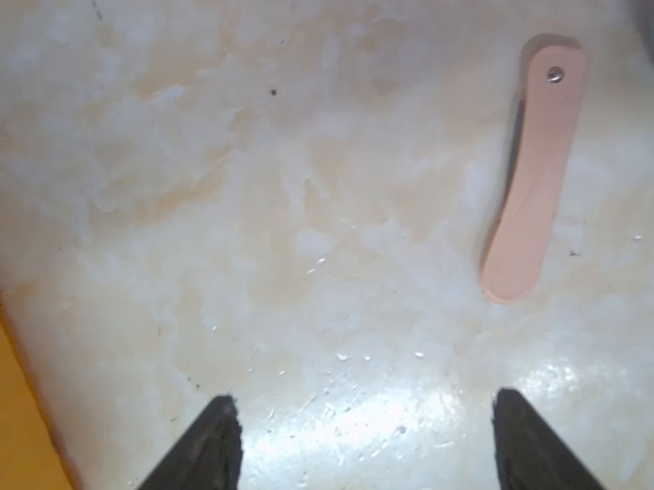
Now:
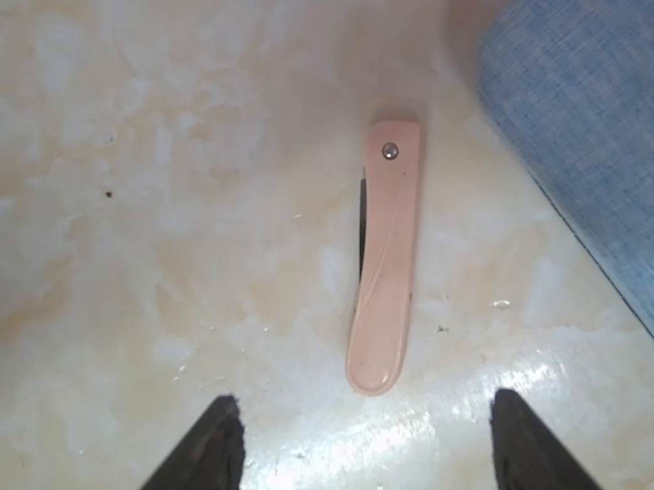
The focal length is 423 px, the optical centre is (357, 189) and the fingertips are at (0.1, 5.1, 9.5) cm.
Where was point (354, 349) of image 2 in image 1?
[493, 258]
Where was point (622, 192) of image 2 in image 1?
out of view
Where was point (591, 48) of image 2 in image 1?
out of view
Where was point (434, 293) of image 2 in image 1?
[571, 218]
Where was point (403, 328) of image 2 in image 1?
[544, 244]
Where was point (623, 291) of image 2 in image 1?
out of view
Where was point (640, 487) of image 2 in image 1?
out of view
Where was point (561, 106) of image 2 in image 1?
out of view
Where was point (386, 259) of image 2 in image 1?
[537, 176]
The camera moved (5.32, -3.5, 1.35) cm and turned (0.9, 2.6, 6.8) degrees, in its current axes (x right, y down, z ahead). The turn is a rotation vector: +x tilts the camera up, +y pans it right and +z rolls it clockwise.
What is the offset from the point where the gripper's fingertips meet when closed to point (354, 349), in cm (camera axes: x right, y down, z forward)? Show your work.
Match in image 1: (493, 258)
Lens distortion: small
Corrected for the turn = (493, 258) rotated by (-0.9, -2.6, -6.8) degrees = (480, 249)
Shift in x = 480 - 354 = 126 px
Pixels from centre = 480 - 357 = 123 px
Depth = (focal length * move right - pixels from centre * move ahead) / shift = (423 * 5.32 - 123 * 1.35) / 126 = (2250.36 - 166.05) / 126 = 2084.31 / 126 = 16.5 cm
Right of the camera: about -0.1 cm
Down from the camera: about 5.8 cm
From the fingertips = (right, down, depth) - fingertips = (-0.1, 5.8, 16.5) - (0.1, 5.1, 9.5) = (-0.2, 0.7, 7.0) cm
If I closed now, would that point be between the fingertips? no
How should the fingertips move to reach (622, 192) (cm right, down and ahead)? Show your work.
Match in image 1: out of view, so can't triangulate
Estimated depth: about 12.6 cm
Right of the camera = (x - centre x) * depth / focal length = (622 - 357) * 12.6 / 423 = 7.9 cm
Down from the camera = (y - centre y) * depth / focal length = (192 - 189) * 12.6 / 423 = 0.1 cm
From the fingertips = (right, down, depth) - fingertips = (7.9, 0.1, 12.6) - (0.1, 5.1, 9.5) = (7.8, -5.0, 3.1) cm
If I closed now, would that point be between the fingertips? no
